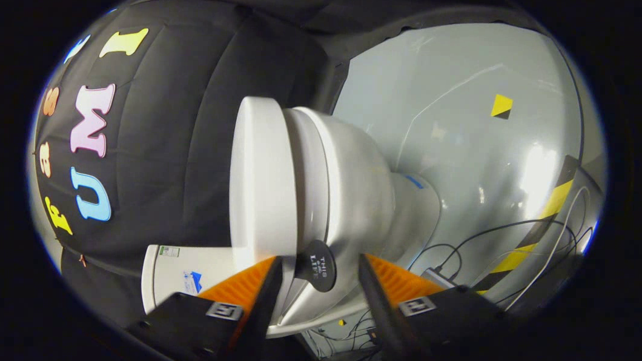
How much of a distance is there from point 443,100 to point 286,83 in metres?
0.644

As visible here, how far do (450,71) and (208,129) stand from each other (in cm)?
84.3

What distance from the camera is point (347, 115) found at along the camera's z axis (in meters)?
0.739

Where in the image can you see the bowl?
(350,192)

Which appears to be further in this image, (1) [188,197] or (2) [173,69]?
(1) [188,197]

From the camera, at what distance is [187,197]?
28.50 inches

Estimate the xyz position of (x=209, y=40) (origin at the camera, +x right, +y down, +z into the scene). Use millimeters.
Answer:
(-447, -639, 501)

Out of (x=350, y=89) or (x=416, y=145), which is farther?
(x=350, y=89)

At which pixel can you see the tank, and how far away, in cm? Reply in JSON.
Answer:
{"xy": [187, 276], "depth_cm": 35.3}

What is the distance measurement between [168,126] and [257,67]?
17.89 inches

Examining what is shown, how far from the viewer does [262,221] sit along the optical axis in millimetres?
134

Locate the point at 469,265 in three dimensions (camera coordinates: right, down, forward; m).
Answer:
(0.288, 0.192, 0.269)

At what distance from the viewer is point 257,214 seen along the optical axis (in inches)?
5.27

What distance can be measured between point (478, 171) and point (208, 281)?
0.658m

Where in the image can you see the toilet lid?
(263, 179)

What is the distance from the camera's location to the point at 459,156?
0.344 meters

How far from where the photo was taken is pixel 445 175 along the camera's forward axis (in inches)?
14.76

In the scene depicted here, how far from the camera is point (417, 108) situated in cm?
45.2

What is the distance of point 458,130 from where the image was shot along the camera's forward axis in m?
0.346

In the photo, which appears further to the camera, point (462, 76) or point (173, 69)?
point (173, 69)
